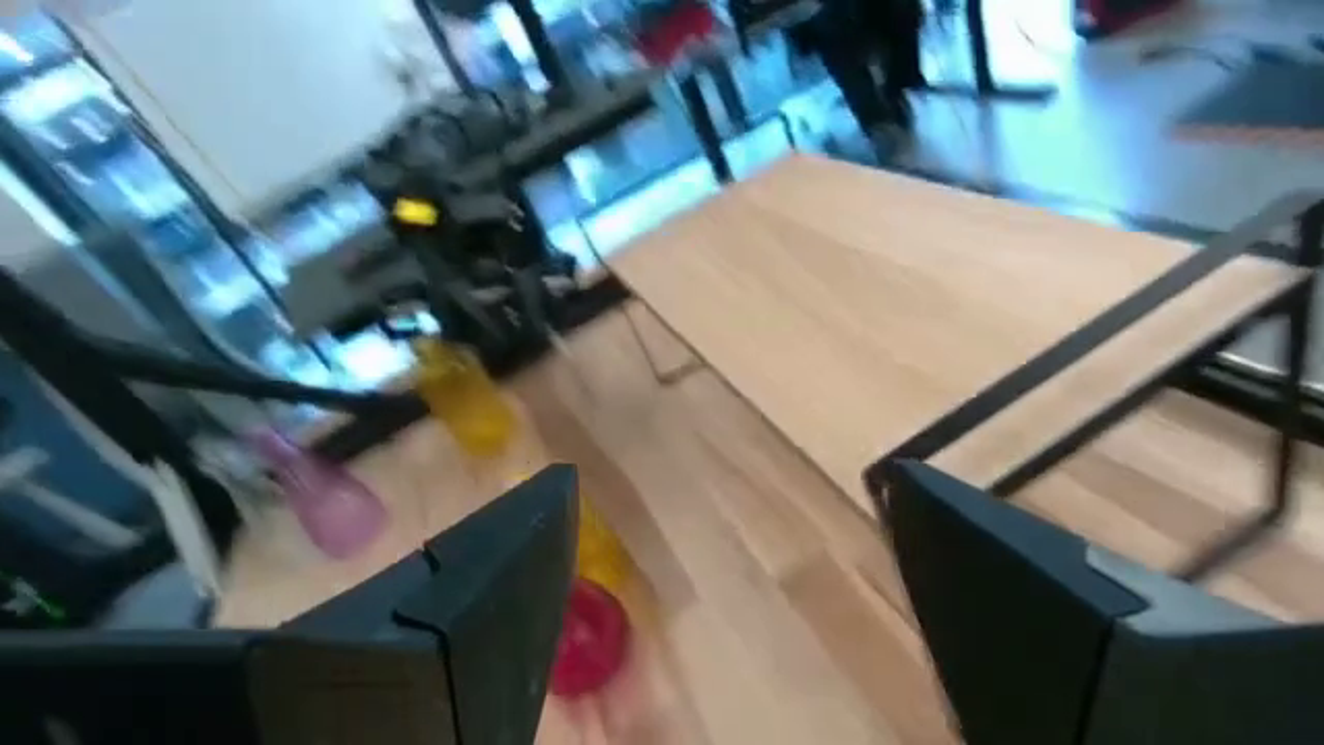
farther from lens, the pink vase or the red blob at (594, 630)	pink vase
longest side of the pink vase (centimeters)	14
